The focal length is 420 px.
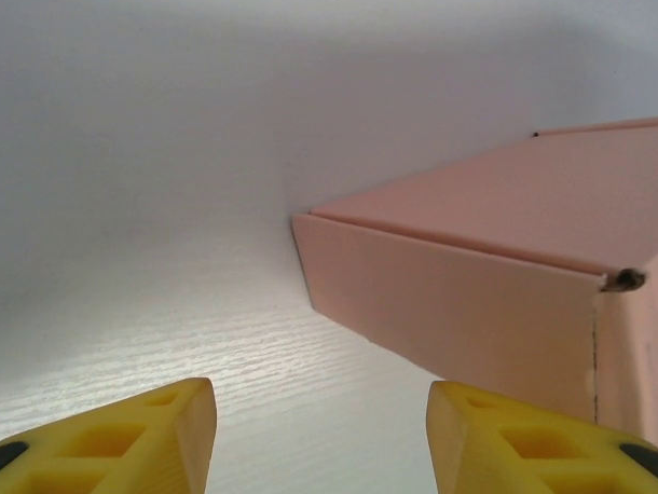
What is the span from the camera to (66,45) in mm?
104

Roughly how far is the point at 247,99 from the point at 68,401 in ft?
0.34

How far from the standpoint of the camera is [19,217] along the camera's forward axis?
0.10m

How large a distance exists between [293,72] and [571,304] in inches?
4.27

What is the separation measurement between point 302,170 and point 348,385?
0.09 metres

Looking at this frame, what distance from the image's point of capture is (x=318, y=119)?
14.7cm

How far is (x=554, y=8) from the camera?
0.21m

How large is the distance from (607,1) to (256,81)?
0.23 metres

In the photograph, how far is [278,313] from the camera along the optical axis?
15.1cm

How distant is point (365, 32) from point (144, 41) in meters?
0.08

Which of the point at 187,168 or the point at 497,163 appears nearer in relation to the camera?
the point at 187,168

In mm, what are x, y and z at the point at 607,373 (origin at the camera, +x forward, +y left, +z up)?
(74, -48, -22)

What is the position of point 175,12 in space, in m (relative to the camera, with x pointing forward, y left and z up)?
(0.116, 0.043, 0.066)

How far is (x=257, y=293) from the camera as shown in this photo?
0.14 m

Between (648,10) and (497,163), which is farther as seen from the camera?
(648,10)

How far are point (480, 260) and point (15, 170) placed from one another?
11.1cm

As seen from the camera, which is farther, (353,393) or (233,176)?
(353,393)

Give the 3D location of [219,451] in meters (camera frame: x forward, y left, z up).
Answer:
(0.146, 0.038, -0.071)

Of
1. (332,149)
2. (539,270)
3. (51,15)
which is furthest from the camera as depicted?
(332,149)

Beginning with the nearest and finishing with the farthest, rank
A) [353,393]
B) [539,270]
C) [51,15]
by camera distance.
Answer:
[539,270] → [51,15] → [353,393]

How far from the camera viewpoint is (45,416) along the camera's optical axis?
11.4 centimetres

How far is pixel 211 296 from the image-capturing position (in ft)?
0.45

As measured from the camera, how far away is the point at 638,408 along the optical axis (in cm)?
7.4
